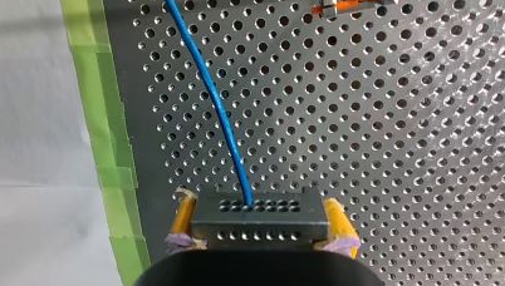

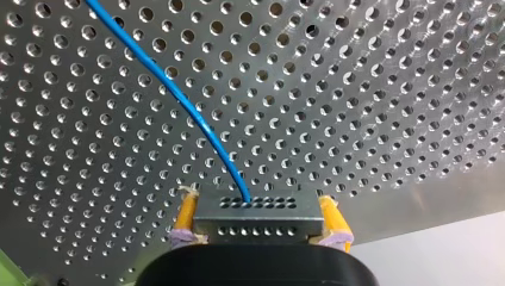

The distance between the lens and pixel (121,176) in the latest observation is 299 mm.
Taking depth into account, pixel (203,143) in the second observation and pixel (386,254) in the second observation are 225 mm apart.
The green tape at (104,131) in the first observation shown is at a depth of 390 mm.
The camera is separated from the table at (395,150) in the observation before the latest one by 359 mm.
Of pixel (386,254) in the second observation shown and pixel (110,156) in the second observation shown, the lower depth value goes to pixel (110,156) in the second observation shown.
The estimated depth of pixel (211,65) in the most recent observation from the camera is 250 mm.
